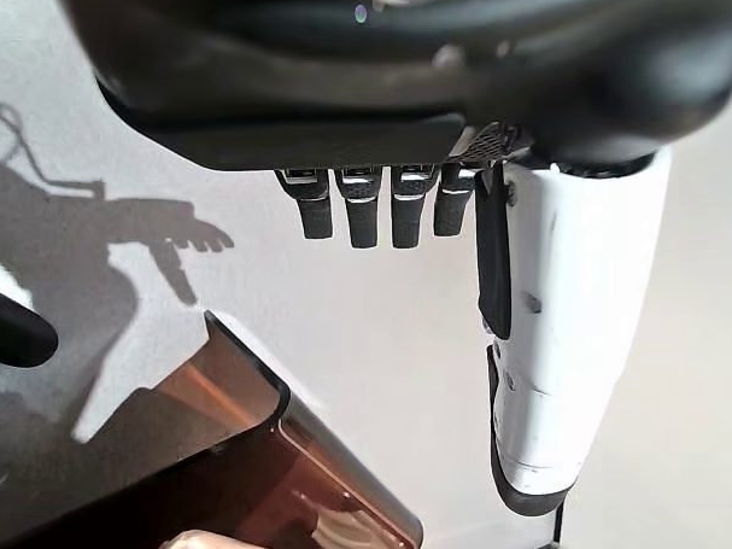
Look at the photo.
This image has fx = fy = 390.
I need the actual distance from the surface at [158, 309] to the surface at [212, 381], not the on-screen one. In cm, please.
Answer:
Roughly 13.8 centimeters
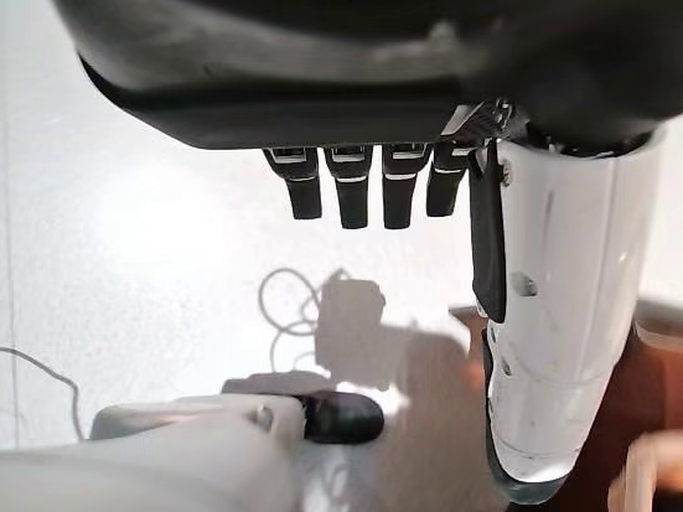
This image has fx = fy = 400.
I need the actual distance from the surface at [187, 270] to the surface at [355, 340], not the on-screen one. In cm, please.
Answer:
Roughly 24.8 centimeters
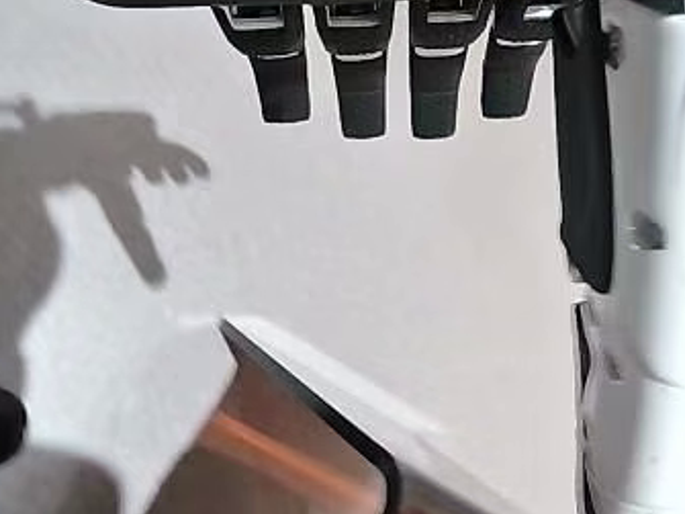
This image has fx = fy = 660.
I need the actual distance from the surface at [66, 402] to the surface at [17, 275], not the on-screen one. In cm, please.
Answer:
Roughly 11.3 centimeters
